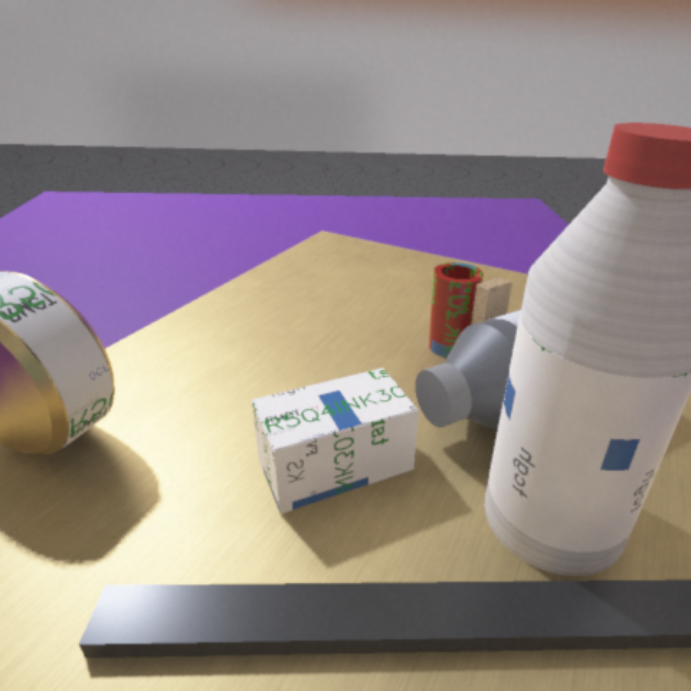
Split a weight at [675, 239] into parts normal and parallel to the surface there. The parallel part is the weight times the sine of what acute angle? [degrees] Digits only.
61

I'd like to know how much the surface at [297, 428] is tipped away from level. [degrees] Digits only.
0

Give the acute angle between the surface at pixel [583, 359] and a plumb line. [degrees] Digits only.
1

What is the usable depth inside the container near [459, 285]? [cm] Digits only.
4.9

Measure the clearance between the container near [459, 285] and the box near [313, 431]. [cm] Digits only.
8.1

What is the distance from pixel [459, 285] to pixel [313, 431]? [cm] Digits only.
14.2

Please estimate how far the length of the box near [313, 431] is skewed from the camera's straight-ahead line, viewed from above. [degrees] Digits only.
68

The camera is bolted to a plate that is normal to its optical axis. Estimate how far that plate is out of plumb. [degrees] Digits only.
32

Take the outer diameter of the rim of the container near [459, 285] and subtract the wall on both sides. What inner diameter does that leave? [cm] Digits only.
2.3

